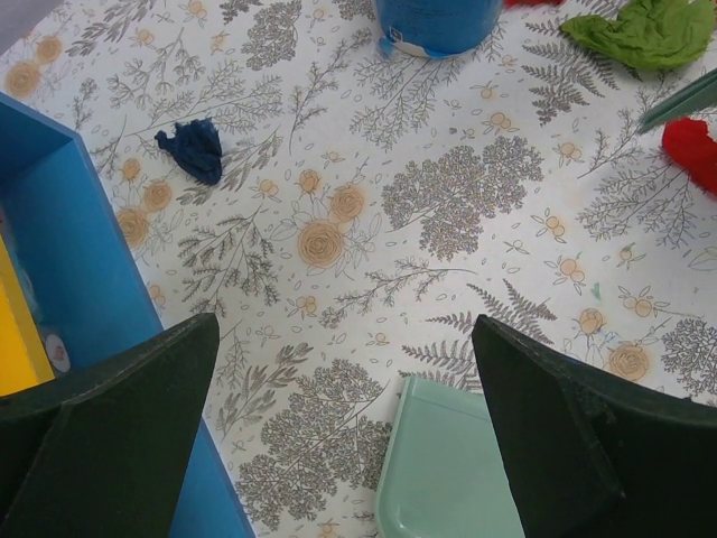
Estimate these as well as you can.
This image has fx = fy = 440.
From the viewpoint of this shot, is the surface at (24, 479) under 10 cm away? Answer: yep
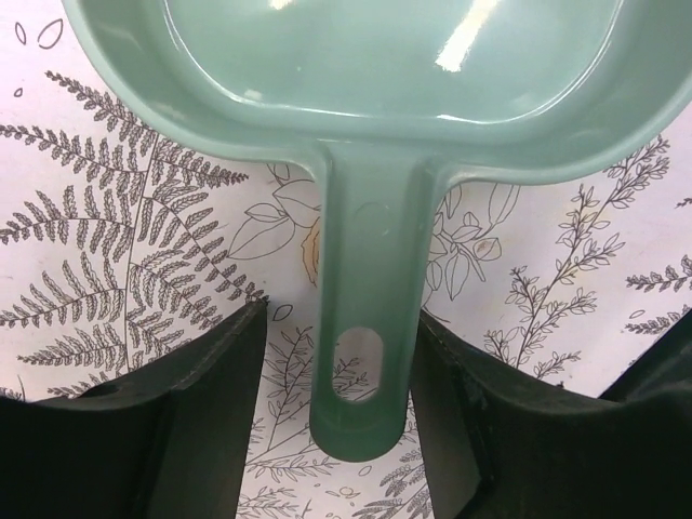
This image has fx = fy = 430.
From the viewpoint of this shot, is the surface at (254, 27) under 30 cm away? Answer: yep
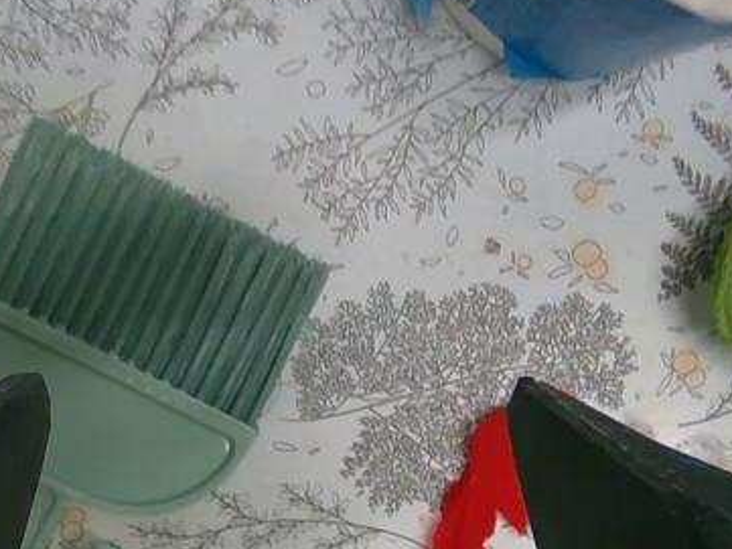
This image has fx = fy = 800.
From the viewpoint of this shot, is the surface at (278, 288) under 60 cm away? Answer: yep
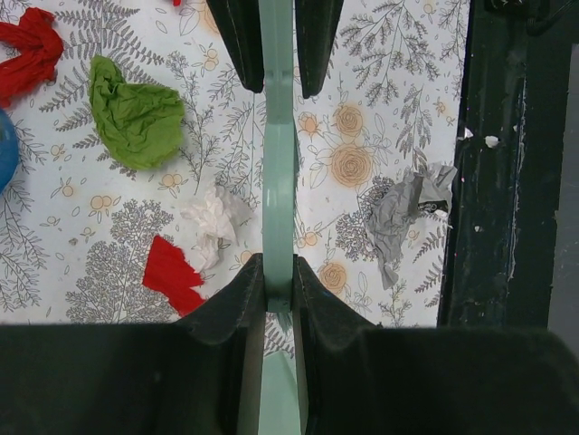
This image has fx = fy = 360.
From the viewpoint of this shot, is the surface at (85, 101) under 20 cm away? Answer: nope
